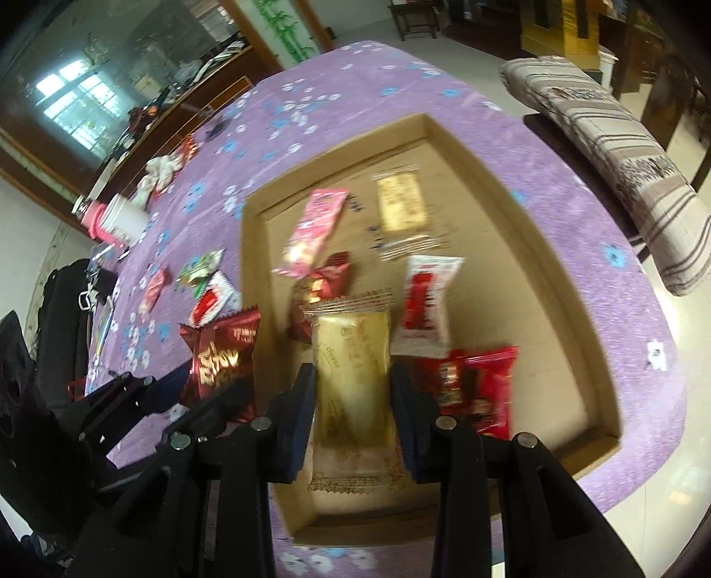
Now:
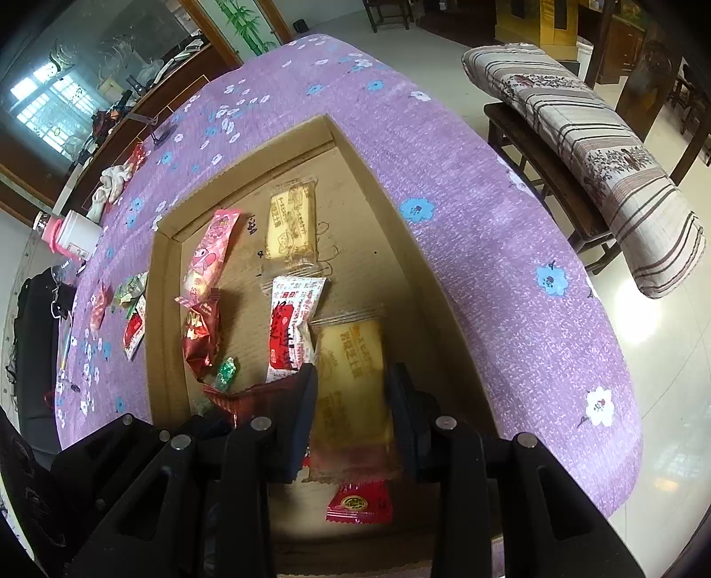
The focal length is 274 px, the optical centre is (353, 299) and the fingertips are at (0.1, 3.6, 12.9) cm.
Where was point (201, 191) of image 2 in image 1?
[298, 170]
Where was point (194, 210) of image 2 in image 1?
[288, 188]
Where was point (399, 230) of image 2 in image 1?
[515, 213]
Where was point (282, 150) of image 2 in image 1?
[380, 141]
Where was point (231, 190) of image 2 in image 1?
[326, 173]
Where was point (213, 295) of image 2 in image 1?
[337, 260]
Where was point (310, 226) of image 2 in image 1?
[425, 206]
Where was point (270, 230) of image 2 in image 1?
[384, 208]
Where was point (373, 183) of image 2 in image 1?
[486, 174]
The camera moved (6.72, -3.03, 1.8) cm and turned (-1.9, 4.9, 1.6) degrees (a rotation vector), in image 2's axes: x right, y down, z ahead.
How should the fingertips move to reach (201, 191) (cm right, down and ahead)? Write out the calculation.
Same point in image 1: (298, 170)
Lens distortion: too large to triangulate
Depth by eye ≈ 21.4 cm
Right of the camera ≈ -14.3 cm
Down from the camera ≈ -10.1 cm
Offset = (right, down, depth) − fingertips = (-14.3, -10.1, 21.4) − (0.1, 3.6, 12.9) = (-14.4, -13.7, 8.5) cm
If I closed now, would that point be between the fingertips? no
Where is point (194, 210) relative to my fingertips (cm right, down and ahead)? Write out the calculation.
Same point in image 1: (288, 188)
Lens distortion: too large to triangulate
Depth by eye ≈ 22.8 cm
Right of the camera ≈ -15.8 cm
Down from the camera ≈ -8.8 cm
Offset = (right, down, depth) − fingertips = (-15.8, -8.8, 22.8) − (0.1, 3.6, 12.9) = (-15.9, -12.4, 9.9) cm
If I closed now, would that point be between the fingertips? no
